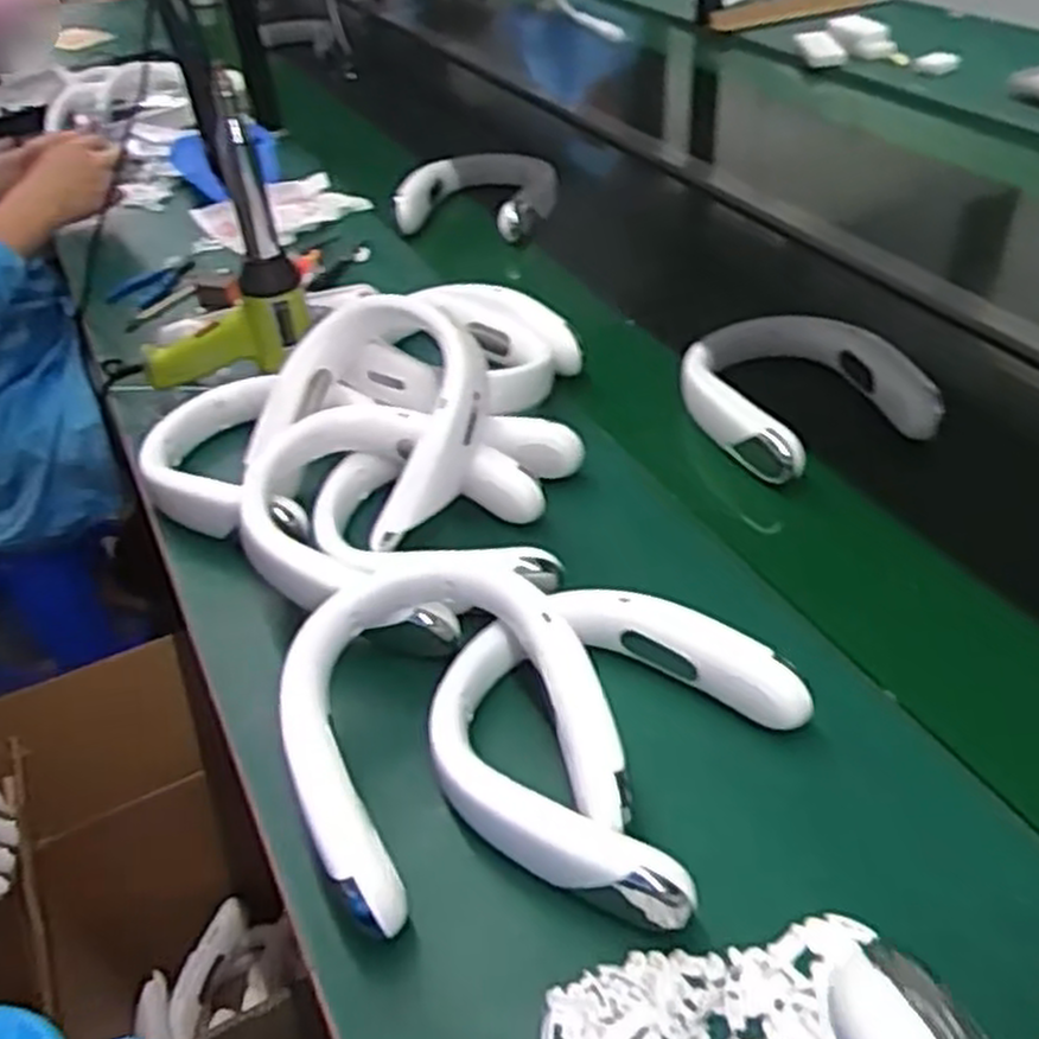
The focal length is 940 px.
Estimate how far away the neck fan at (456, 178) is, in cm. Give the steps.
Endpoints: (395, 191), (556, 203)
Actual size ≈ 22.0 cm
Size in pixels = √((556 − 395)² + (203 − 191)²) = 161 px
Depth = focal length × actual size ÷ size in pixels = 940 × 22.0 ÷ 161 = 128.4 cm
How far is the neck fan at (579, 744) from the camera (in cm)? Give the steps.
Endpoints: (492, 564), (619, 830)
Actual size ≈ 18.1 cm
Size in pixels = √((619 − 492)² + (830 − 564)²) = 295 px
Depth = focal length × actual size ÷ size in pixels = 940 × 18.1 ÷ 295 = 57.7 cm
